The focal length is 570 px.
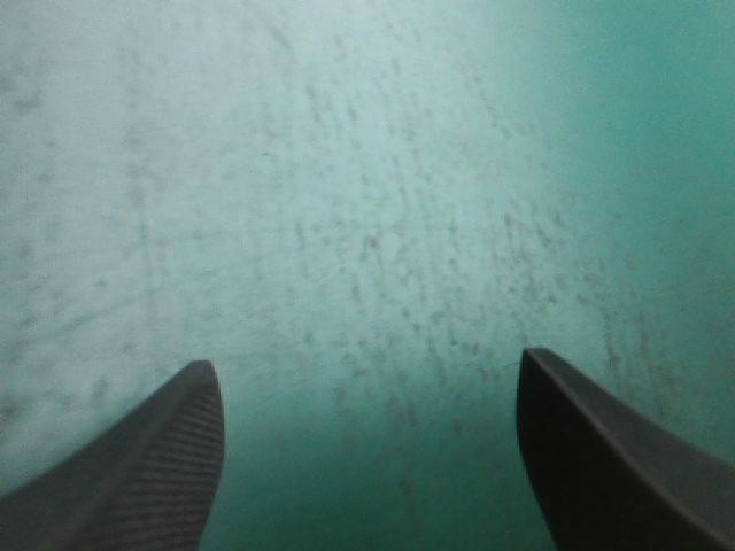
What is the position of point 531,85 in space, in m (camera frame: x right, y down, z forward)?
(0.087, -0.083, 0.294)

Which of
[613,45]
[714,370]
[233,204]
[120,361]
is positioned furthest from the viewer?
[613,45]

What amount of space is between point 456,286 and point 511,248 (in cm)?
4.0

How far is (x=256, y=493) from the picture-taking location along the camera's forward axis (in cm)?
15.0

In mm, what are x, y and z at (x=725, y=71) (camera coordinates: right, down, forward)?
(283, -137, 448)

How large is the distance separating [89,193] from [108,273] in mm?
23

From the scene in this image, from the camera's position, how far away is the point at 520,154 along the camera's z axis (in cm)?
26.9

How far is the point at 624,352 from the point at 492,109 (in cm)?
12.6

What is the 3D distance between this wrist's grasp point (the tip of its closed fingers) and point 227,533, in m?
0.058

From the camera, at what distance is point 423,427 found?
0.185 metres

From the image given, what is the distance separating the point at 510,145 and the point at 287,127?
117mm

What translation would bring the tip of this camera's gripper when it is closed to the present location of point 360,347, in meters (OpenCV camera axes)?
(-0.002, 0.001, 0.064)

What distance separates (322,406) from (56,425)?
0.228ft

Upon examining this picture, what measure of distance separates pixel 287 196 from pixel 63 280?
7.2cm

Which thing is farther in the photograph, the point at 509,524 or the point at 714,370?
the point at 714,370

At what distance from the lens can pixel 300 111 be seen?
0.206 meters

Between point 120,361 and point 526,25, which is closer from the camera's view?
point 120,361

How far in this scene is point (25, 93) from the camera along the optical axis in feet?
0.514

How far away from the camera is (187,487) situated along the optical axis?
3.89 inches

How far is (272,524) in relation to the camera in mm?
150

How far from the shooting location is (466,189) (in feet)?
0.785

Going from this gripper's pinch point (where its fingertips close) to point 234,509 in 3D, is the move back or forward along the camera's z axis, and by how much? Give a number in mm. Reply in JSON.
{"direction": "forward", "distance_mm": 26}

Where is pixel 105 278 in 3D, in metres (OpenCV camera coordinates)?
(-0.067, 0.008, 0.150)

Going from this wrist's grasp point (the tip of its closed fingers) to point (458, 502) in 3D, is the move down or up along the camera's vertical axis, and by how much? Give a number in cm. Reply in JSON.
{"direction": "down", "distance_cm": 5.0}

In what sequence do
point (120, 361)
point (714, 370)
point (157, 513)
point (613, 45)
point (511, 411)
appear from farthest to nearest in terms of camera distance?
point (613, 45)
point (714, 370)
point (511, 411)
point (120, 361)
point (157, 513)

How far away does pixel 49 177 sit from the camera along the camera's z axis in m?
0.152

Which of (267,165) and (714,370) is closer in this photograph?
(267,165)
